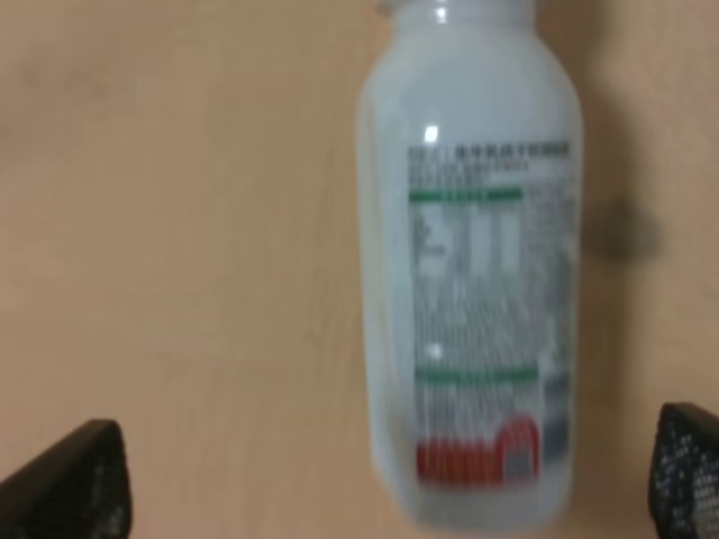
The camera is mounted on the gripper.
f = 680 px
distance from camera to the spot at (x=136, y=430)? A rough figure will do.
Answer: Roughly 25 cm from the viewpoint.
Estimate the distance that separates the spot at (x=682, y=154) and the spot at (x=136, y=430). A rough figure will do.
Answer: 21 cm or so.
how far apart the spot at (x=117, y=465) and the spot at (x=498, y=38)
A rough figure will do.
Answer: Roughly 12 cm.
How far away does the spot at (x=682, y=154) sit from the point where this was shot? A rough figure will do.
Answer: Roughly 21 cm.
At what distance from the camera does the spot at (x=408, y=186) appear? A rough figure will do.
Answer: Depth: 16 cm.
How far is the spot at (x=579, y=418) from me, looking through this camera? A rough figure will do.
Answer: It's roughly 23 cm from the lens.
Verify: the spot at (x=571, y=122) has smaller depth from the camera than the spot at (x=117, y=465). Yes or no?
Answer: no
